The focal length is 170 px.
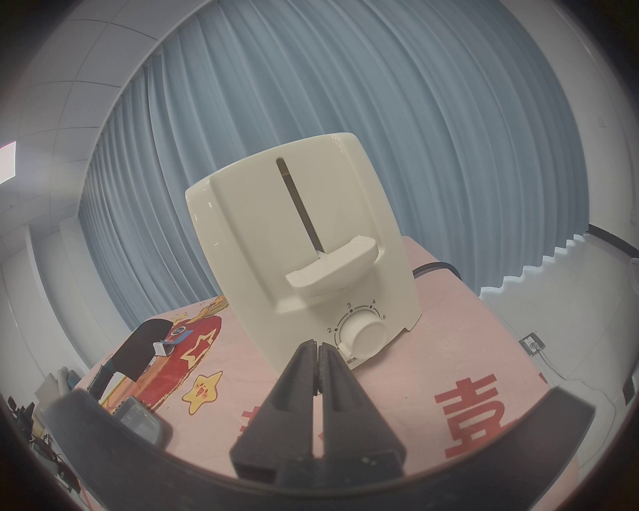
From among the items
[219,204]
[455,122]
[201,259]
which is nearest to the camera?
[219,204]

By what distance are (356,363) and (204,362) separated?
0.726 feet

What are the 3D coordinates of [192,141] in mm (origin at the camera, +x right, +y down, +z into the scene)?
(-769, -698, 782)

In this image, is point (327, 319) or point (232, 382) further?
point (232, 382)

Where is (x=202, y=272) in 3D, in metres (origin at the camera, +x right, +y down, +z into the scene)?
(-0.817, 0.121, 1.067)

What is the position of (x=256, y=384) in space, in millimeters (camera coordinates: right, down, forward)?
(-61, 124, 137)

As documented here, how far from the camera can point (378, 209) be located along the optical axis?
0.104 metres

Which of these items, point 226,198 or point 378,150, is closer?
point 226,198

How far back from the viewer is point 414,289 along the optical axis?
12.7cm

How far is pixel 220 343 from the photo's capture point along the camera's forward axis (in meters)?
0.226

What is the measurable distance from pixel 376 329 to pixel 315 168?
0.101m

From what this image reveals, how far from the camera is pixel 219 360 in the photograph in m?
0.188

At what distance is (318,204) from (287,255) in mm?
32

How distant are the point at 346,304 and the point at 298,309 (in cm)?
2.8

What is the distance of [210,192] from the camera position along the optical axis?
0.075 metres

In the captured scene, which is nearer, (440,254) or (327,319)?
(327,319)

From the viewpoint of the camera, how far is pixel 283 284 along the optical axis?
0.089 meters

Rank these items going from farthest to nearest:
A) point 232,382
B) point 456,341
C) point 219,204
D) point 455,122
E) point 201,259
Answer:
point 201,259 → point 455,122 → point 232,382 → point 456,341 → point 219,204

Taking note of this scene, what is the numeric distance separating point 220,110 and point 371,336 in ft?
3.920

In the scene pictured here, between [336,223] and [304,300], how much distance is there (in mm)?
47

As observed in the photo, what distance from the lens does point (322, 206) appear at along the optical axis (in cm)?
9.4

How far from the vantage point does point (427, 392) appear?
0.079 meters

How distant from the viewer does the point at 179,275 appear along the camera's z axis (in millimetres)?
1156
